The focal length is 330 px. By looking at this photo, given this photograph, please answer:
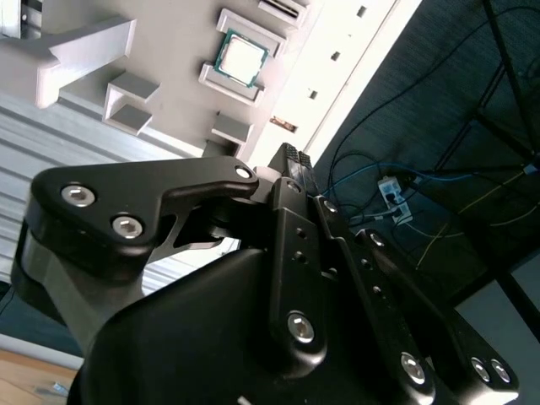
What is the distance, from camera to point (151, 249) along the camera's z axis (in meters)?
0.073

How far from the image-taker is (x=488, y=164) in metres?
1.245

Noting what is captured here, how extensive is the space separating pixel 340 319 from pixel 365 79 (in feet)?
0.910

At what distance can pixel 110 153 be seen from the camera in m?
0.370

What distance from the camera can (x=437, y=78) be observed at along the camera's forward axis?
1.100 meters

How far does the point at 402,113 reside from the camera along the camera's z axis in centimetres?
117.4

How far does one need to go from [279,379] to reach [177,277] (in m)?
0.444

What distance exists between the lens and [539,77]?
107.6 centimetres

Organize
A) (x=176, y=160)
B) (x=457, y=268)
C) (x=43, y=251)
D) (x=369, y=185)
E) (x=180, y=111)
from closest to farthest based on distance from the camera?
(x=43, y=251), (x=176, y=160), (x=180, y=111), (x=369, y=185), (x=457, y=268)

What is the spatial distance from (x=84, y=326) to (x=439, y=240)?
62.84 inches

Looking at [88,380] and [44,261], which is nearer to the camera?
[88,380]

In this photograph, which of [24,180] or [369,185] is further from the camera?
[369,185]

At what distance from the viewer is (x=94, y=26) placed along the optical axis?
9.44 inches

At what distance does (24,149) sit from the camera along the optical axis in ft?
1.222

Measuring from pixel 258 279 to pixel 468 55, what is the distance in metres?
1.259

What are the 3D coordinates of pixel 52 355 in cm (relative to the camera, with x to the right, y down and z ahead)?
(-62.3, 44.7, 95.1)

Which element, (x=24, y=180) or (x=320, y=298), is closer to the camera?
(x=320, y=298)

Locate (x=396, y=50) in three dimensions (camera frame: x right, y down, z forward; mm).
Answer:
(410, -482, 1061)

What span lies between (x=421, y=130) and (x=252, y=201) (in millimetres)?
1244

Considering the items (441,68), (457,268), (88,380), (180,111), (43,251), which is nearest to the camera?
(88,380)

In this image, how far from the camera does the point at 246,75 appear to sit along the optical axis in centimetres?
29.6

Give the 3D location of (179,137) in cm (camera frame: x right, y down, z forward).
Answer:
(-9.3, -6.6, 34.7)

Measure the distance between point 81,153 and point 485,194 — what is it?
56.21 inches
